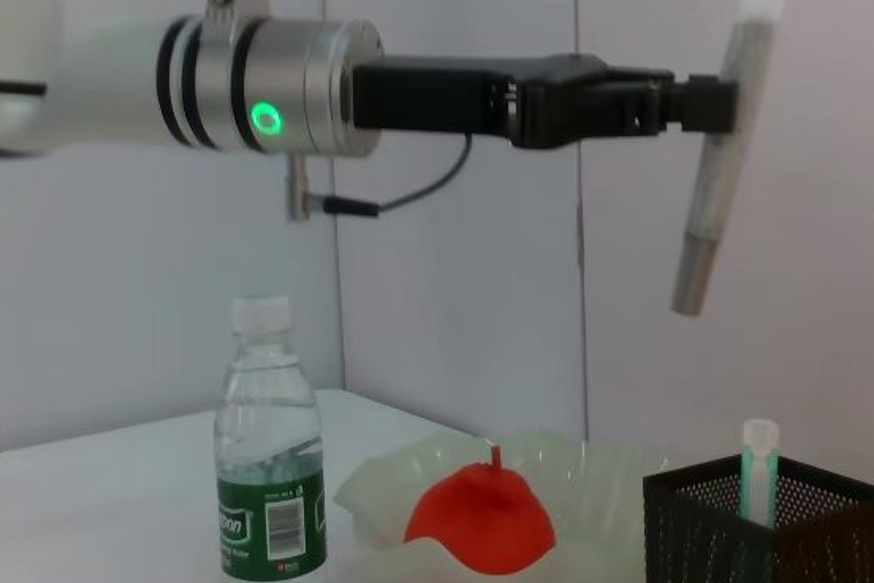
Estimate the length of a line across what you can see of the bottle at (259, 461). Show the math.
Real size ≈ 5.8 cm
Endpoints: (216, 464), (322, 459)
Size in the image = √((322 − 216)² + (464 − 459)²) = 106 px
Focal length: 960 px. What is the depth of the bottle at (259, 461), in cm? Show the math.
Distance = focal length × real size ÷ size in the image = 960 × 5.8 ÷ 106 = 52.5 cm
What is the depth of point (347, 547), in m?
0.639
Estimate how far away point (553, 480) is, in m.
0.663
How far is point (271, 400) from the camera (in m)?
0.528
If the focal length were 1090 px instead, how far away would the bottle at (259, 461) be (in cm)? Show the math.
Distance = focal length × real size ÷ size in the image = 1090 × 5.8 ÷ 106 = 59.6 cm
